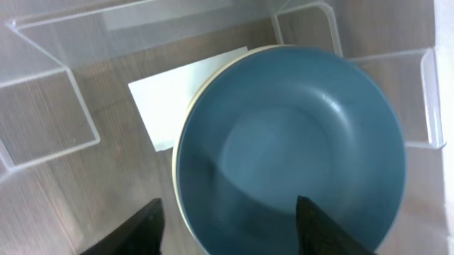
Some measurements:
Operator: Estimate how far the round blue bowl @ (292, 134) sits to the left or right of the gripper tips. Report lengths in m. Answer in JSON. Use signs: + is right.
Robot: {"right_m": 0.070}
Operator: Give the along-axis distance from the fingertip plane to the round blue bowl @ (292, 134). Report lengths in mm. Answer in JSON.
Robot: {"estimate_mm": 145}
